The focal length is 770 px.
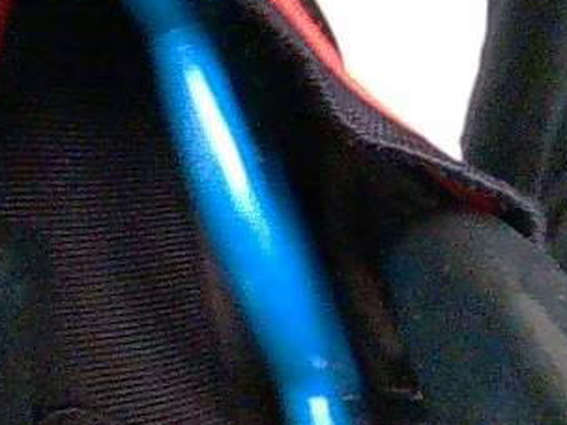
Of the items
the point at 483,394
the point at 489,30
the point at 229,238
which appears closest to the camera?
the point at 483,394

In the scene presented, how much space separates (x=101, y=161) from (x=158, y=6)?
0.086 feet

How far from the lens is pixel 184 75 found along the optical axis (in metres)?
0.101

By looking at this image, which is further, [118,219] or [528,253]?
[118,219]

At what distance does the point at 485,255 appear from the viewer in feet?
0.269

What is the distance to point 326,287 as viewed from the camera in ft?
0.348

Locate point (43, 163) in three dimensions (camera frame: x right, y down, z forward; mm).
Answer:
(-34, -7, 105)

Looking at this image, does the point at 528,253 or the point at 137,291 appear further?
the point at 137,291

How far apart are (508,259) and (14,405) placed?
0.053 metres

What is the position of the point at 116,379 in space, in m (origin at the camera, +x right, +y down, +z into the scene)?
(-0.025, 0.025, 0.113)

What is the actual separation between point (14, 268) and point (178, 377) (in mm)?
41

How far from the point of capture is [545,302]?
0.072 m

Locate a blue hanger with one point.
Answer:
[225, 214]

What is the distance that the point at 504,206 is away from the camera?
9.5 cm

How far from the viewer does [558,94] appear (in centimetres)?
51.1

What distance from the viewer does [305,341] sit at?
3.96 inches

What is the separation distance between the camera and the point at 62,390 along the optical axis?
109 mm
